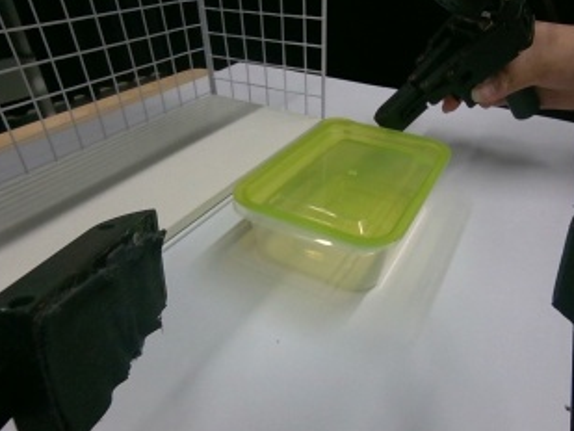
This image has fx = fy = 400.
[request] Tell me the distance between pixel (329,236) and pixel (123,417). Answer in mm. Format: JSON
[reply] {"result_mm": 137}
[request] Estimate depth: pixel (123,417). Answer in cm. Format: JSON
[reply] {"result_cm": 19}
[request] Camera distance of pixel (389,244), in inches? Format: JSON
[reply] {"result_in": 9}
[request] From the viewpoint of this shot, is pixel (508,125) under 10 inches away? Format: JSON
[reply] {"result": false}
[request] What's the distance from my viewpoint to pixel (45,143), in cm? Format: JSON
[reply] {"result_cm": 41}
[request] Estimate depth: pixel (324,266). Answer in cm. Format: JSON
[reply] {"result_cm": 27}
